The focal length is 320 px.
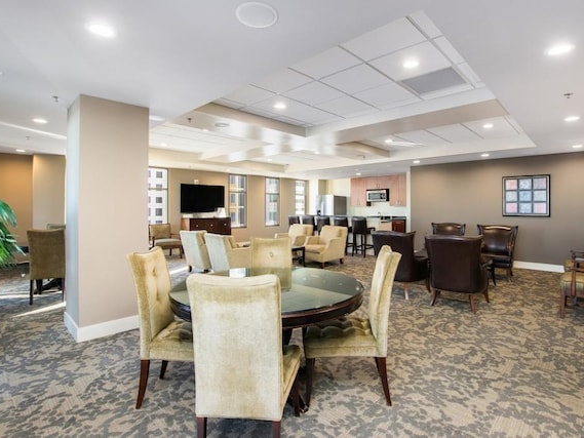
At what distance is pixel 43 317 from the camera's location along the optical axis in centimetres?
397

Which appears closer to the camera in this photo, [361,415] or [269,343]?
[269,343]

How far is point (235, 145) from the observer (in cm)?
697

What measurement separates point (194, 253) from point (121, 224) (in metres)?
2.95

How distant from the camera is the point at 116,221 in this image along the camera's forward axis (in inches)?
136

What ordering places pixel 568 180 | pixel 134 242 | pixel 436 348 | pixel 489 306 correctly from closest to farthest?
pixel 436 348 → pixel 134 242 → pixel 489 306 → pixel 568 180

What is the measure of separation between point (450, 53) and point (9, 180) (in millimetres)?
8663

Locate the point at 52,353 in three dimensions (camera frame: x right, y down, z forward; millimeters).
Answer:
(-2156, 1216, 3011)

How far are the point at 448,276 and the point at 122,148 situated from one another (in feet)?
13.6

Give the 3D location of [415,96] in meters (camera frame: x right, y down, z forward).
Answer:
(1.49, -1.47, 3.84)

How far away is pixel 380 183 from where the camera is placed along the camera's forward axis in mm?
11249

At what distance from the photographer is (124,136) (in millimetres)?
3497

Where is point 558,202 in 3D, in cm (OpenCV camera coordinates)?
(541, -33, 633)

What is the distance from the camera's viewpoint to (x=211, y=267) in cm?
608

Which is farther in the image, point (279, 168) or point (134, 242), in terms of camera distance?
point (279, 168)

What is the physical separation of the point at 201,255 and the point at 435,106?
4650 mm

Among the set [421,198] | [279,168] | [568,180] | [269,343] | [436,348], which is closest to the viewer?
[269,343]

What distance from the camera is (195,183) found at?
981 centimetres

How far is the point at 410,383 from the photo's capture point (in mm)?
2397

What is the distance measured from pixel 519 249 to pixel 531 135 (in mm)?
3072

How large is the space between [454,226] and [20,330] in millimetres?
6916

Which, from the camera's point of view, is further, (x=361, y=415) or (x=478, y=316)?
(x=478, y=316)

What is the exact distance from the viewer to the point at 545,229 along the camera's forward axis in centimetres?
649
